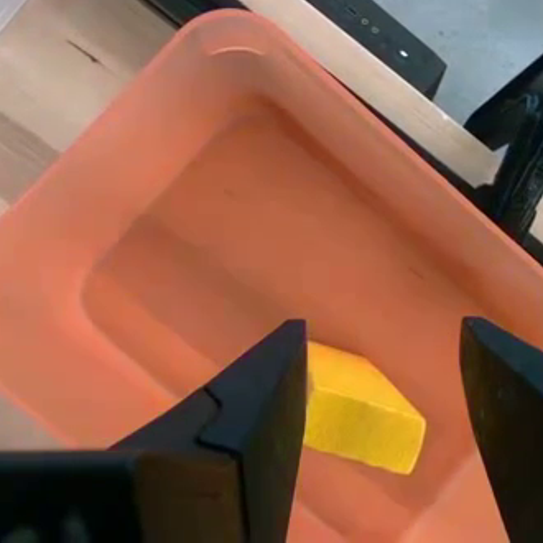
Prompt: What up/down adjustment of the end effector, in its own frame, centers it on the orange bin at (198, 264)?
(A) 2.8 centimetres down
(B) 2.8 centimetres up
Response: A

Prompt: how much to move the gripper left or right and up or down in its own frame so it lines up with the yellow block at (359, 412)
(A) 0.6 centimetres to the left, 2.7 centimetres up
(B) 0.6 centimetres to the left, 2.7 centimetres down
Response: B

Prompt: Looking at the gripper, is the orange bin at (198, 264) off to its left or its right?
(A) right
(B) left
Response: B

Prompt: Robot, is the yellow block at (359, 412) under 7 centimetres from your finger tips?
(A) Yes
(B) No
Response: A

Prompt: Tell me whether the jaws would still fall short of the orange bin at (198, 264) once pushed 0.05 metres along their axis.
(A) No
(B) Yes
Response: B

